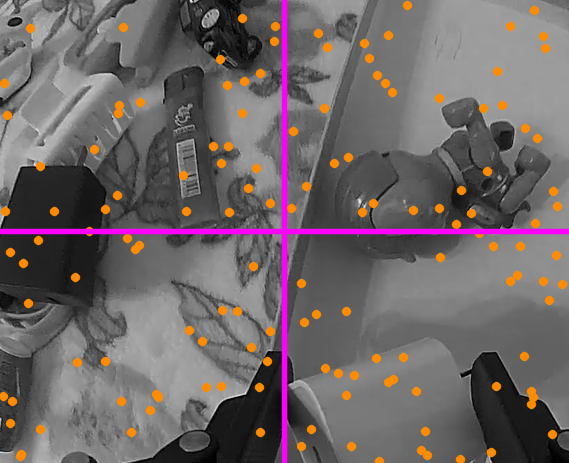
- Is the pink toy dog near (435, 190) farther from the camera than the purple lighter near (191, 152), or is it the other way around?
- The purple lighter
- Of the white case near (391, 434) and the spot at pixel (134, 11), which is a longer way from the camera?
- The spot at pixel (134, 11)
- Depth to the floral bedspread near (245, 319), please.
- Roughly 16.5cm
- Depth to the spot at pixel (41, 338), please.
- Roughly 17.1cm
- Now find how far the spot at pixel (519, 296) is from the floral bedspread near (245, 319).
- Roughly 11.3cm
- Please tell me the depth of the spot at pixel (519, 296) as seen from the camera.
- Roughly 15.0cm
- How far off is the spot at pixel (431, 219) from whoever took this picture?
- Roughly 12.8cm
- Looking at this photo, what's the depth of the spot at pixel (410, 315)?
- Roughly 15.4cm
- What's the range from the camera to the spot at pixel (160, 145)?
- Roughly 19.1cm
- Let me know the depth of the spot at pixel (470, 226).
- Roughly 16.0cm
